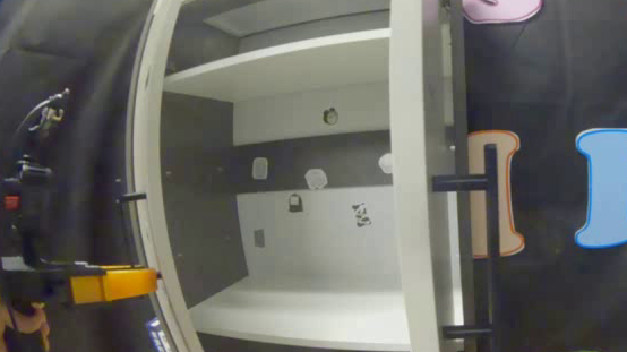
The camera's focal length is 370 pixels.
Seen from the camera, pixel 561,311 lies further off than pixel 288,342 by about 0.126 meters.
The distance between the lens and pixel 345,274 is 0.631 meters.
The z-distance from the camera to pixel 589,213 is 0.503 meters.
Pixel 512,298 sits 0.579 meters from the camera.
The camera depth at pixel 200,233 is 0.606 meters.
The depth of pixel 421,267 is 0.140 meters.
